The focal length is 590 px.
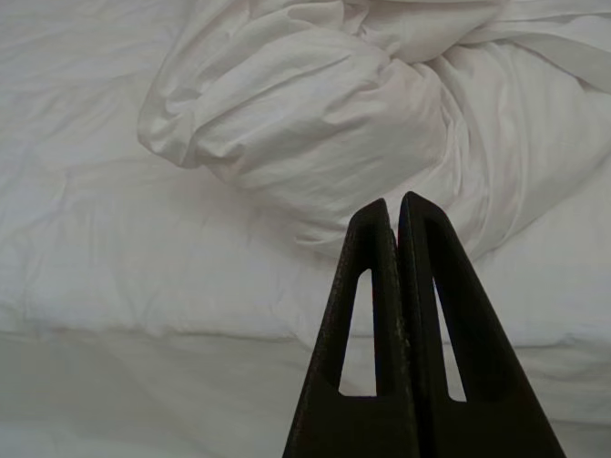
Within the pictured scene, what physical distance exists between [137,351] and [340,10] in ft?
1.011

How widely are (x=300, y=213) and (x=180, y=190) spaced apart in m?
0.182

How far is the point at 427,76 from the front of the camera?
43.4 cm

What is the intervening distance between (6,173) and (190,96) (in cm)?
29.9

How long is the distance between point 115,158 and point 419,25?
318mm

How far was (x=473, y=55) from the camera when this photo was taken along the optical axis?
47.3 centimetres

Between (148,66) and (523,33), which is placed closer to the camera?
(523,33)

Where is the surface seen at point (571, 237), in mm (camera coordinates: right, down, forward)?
(207, 6, 451)

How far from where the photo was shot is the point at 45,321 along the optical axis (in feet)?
1.640

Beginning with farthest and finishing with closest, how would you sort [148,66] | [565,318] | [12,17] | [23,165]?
[12,17]
[148,66]
[23,165]
[565,318]

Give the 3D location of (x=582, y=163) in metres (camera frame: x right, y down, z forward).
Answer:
(0.219, -0.052, 0.460)

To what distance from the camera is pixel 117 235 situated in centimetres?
51.5

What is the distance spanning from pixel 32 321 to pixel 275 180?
0.263 m

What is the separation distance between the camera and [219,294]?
18.61 inches

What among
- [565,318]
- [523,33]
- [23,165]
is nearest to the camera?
[565,318]

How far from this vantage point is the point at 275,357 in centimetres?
47.3

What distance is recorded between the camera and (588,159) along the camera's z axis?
1.516 feet

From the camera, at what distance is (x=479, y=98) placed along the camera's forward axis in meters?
0.447

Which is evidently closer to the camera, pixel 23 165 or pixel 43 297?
pixel 43 297

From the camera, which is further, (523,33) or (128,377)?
(128,377)

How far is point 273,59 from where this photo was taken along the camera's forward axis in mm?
364

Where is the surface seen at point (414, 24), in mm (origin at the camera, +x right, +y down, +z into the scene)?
(79, -147, 427)

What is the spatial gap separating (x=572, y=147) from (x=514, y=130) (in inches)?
2.12
